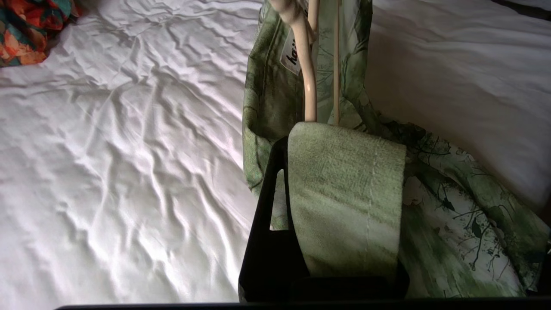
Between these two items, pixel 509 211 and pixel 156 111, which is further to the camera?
pixel 156 111

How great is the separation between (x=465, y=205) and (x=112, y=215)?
533 millimetres

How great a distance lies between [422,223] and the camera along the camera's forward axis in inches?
15.00

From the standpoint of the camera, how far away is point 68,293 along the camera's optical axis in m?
0.39

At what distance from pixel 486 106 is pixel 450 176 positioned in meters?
0.14

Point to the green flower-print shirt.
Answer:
(348, 194)

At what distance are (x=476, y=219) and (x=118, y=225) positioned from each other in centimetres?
52.5

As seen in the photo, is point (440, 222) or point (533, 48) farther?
point (533, 48)

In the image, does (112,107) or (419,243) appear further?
(112,107)

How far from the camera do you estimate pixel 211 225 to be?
41.8 cm

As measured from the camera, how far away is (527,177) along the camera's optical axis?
0.40 metres

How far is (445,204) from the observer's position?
15.32 inches

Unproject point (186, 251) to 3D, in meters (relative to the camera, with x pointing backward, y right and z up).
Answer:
(-0.405, -0.131, -0.137)

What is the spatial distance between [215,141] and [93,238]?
9.59 inches

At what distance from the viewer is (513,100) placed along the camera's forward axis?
441 mm

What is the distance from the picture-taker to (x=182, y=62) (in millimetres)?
566

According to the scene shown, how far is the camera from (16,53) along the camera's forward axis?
1.934 feet

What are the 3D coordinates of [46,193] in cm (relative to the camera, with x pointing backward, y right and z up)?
(-46.8, -39.2, -6.0)
